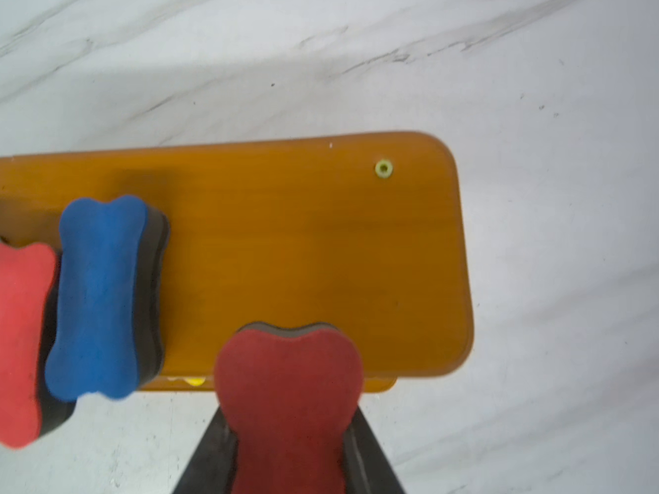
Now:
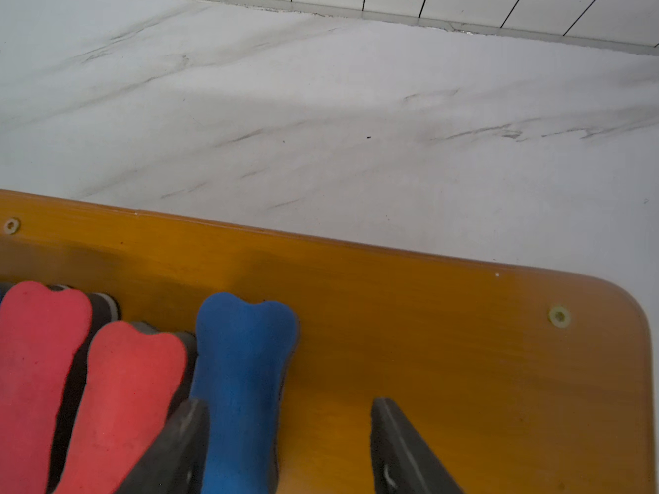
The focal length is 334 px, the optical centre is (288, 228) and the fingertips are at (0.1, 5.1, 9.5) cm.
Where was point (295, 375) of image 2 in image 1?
[169, 265]
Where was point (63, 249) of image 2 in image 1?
out of view
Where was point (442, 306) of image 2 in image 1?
[286, 182]
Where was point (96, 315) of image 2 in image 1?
out of view
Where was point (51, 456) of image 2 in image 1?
out of view
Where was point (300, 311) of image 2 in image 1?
[167, 212]
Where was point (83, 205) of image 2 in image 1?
out of view
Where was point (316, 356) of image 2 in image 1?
[185, 246]
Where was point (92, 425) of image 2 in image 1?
out of view
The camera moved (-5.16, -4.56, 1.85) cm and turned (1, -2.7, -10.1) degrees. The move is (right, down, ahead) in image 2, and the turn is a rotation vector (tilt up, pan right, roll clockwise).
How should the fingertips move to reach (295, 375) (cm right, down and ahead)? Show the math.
Same point in image 1: (169, 265)
Lens distortion: small
Without the rotation = (169, 265) rotated by (-1, 2.7, 10.1) degrees = (181, 250)
Disparity in y = 250 - 375 = -125 px
Pixels from centre = 250 - 228 = 22 px
Depth = (focal length · move down - pixels from centre · move ahead) / disparity = (334 · (-4.56) - 22 · 1.85) / (-125) = (-1523.04 - 40.7) / (-125) = -1563.74 / (-125) = 12.5 cm
Right of the camera ≈ 0.3 cm
Down from the camera ≈ 5.1 cm
Offset = (right, down, depth) - fingertips = (0.3, 5.1, 12.5) - (0.1, 5.1, 9.5) = (0.2, 0.0, 3.0) cm
Between the fingers? no
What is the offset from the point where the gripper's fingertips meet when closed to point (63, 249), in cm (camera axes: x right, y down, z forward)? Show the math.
Same point in image 1: out of view, so can't triangulate
Depth ≈ 15.5 cm
Right of the camera = (x - centre x) · depth / focal length = (63 - 288) · 15.5 / 334 = -10.4 cm
Down from the camera = (y - centre y) · depth / focal length = (249 - 228) · 15.5 / 334 = 1.0 cm
Offset = (right, down, depth) - fingertips = (-10.4, 1.0, 15.5) - (0.1, 5.1, 9.5) = (-10.5, -4.1, 6.0) cm
Between the fingers? no
